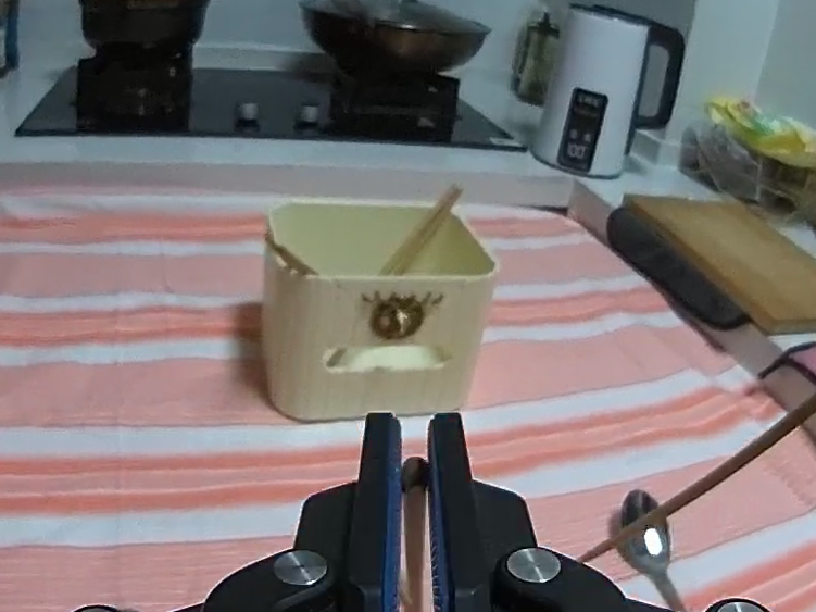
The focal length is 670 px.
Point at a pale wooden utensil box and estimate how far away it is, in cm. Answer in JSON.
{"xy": [355, 340], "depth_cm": 46.7}
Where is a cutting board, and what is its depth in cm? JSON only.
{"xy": [729, 242], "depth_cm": 75.1}
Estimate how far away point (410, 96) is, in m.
1.088
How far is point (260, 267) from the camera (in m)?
0.685
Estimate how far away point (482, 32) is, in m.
1.041
